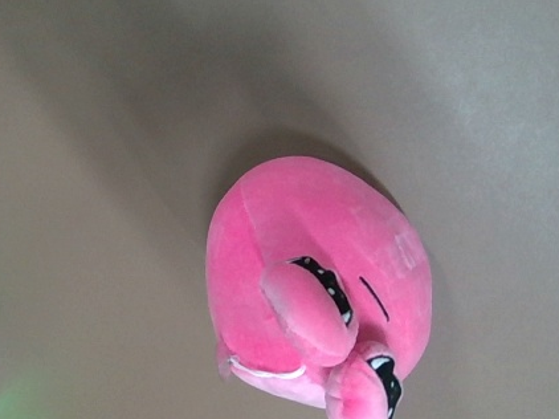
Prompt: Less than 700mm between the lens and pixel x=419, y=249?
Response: Yes.

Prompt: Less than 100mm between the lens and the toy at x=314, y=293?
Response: No.

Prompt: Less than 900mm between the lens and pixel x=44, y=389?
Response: Yes.

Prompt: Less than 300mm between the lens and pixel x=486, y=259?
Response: No.

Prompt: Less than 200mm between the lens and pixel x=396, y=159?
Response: No.

